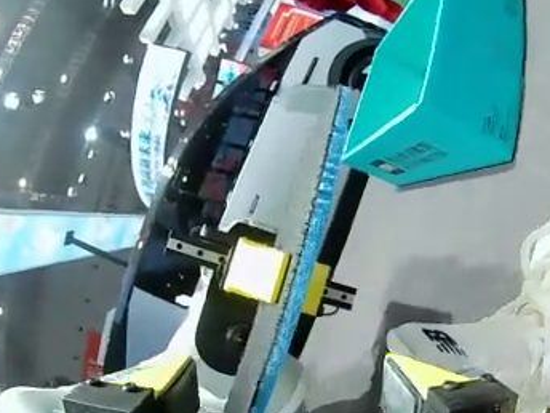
How far is the surface at column 40, row 240 from me, looking through this camera?
16.0 ft.

Let me know how far beyond the surface at column 390, row 156 the surface at column 55, row 234 sits along the viewing direction.
Just about 15.0 ft.

What depth does the camera see the surface at column 15, row 192 at?
It's 13.9 ft away.

Checking: how far is the surface at column 114, row 191 from my camera right now?
Looks like 17.7 ft.

depth of the surface at column 231, row 272
Its depth is about 0.5 ft.

